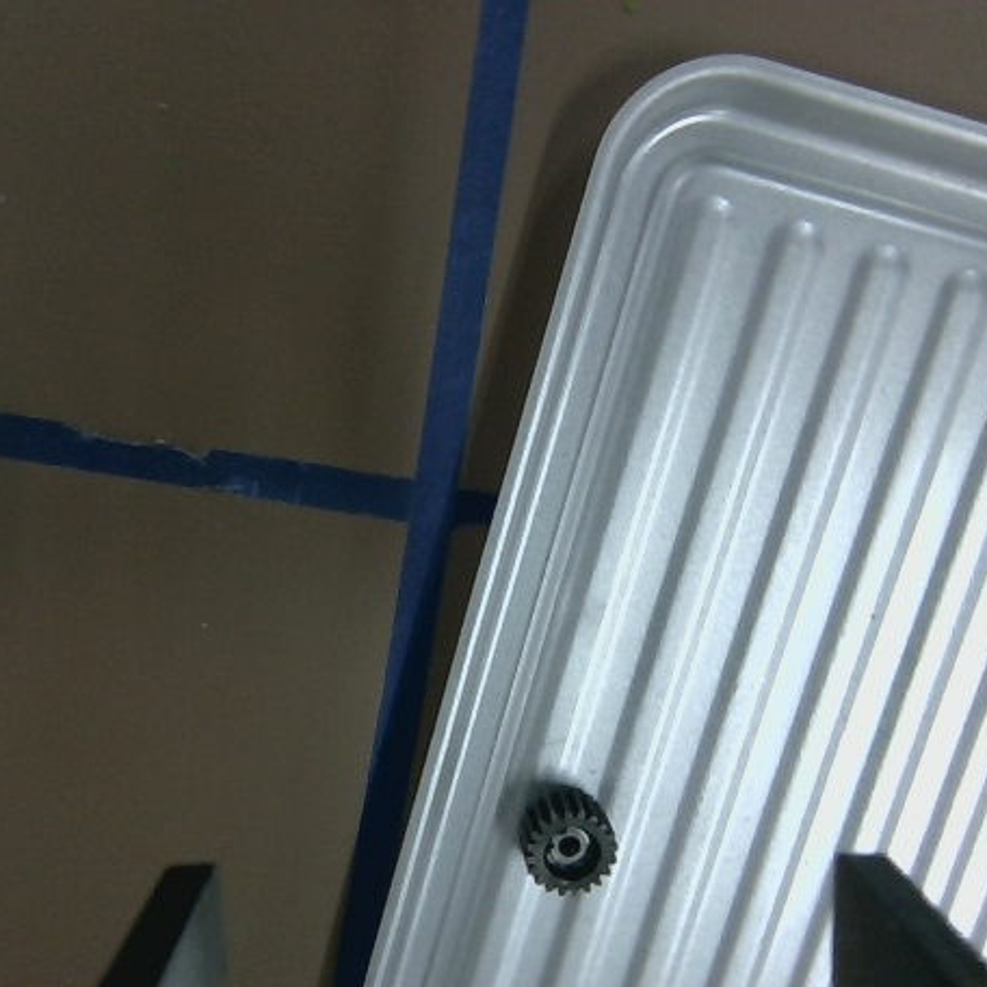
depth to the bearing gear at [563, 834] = 230 mm.
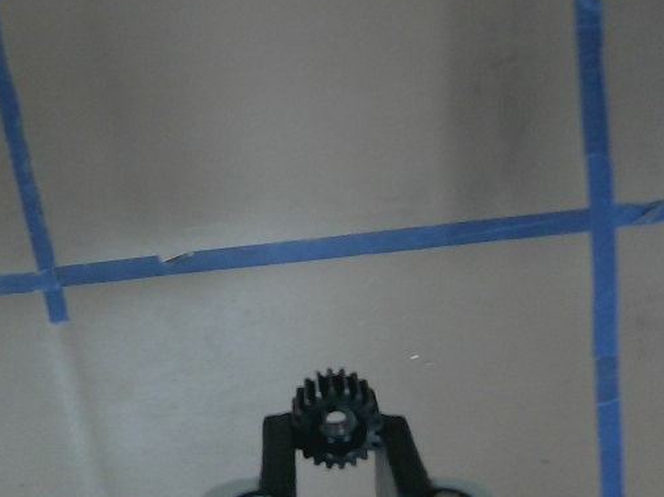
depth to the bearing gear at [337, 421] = 154 mm.
